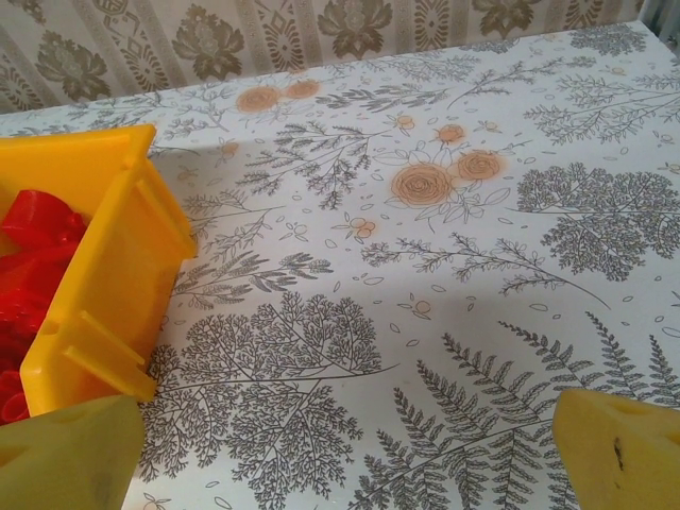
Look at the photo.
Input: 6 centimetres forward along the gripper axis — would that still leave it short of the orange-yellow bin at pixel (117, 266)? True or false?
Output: true
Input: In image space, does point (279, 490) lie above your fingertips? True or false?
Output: False.
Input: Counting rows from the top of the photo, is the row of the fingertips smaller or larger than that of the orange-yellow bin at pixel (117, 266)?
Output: The row number is larger for the fingertips.
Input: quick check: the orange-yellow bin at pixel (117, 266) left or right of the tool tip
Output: Left, as far as I can tell.
